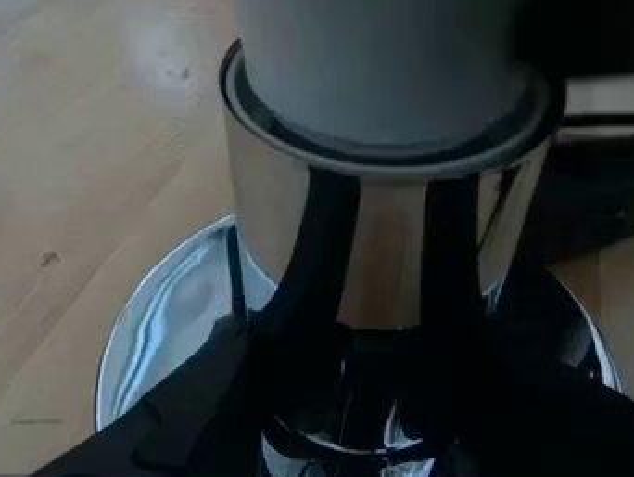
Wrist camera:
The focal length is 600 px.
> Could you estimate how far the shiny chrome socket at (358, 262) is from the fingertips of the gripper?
Approx. 39 mm
